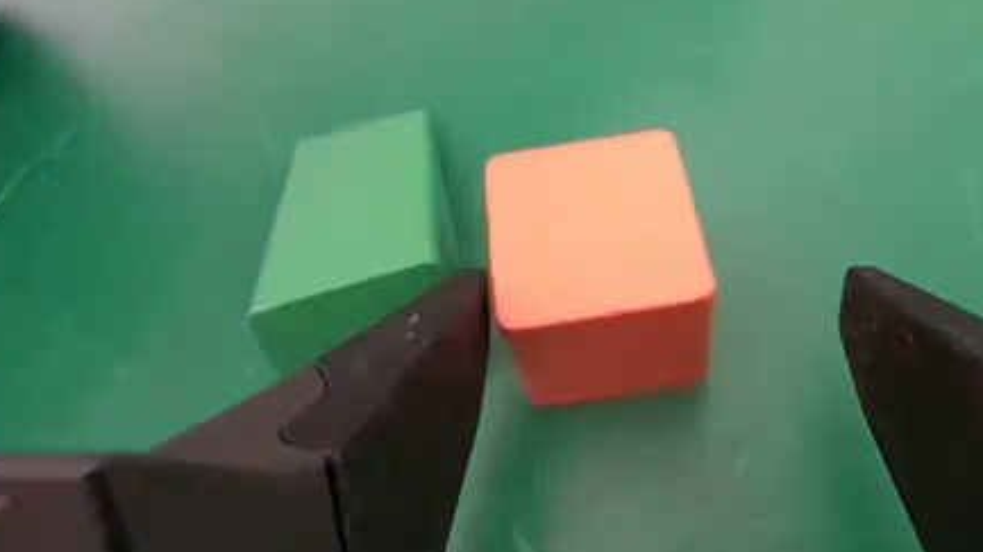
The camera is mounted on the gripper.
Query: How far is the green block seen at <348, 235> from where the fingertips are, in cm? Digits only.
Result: 5.2
